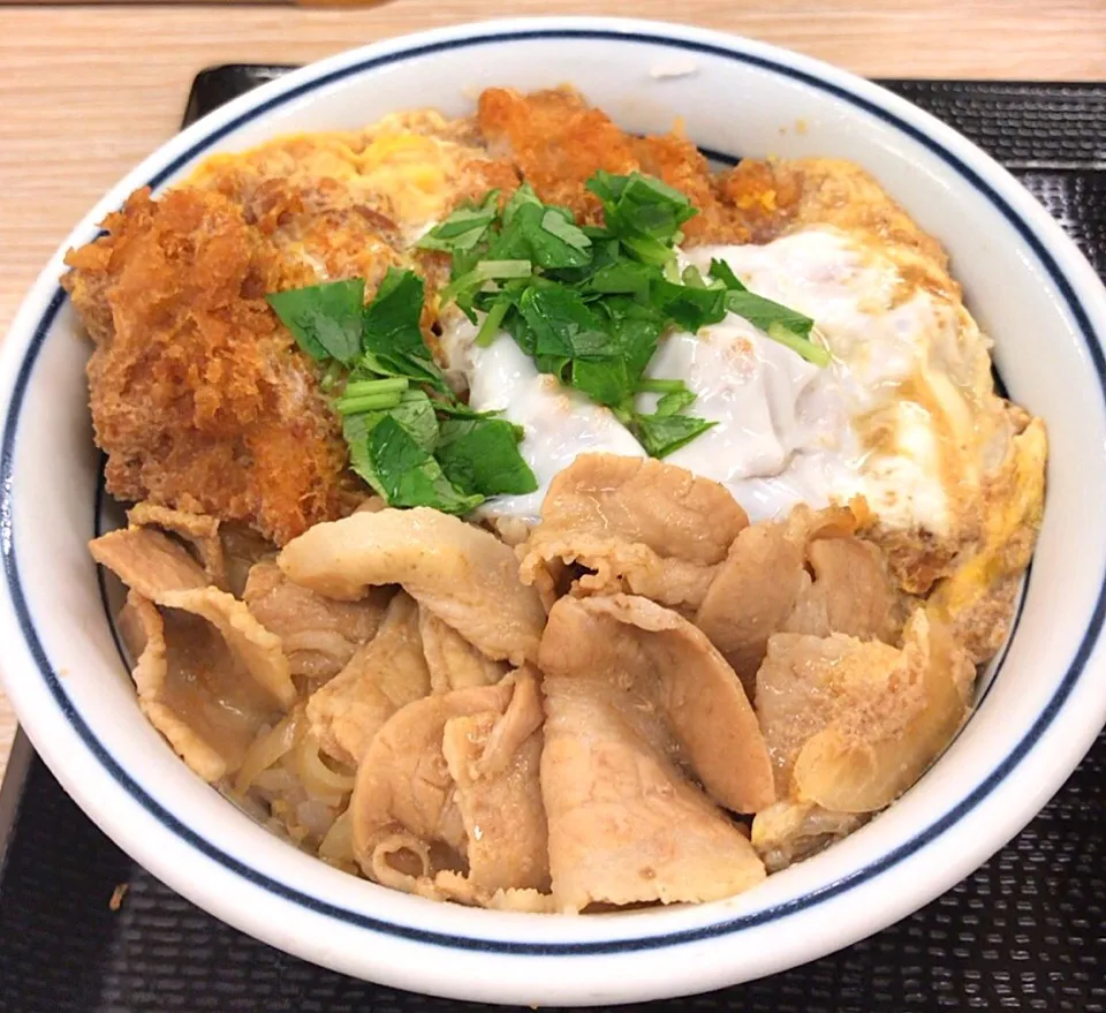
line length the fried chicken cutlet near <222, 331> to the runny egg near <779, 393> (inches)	3.4
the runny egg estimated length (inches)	3.1
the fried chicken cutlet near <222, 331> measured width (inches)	2.7
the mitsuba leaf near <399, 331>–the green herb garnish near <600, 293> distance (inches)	1.3
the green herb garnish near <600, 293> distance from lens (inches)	10.1
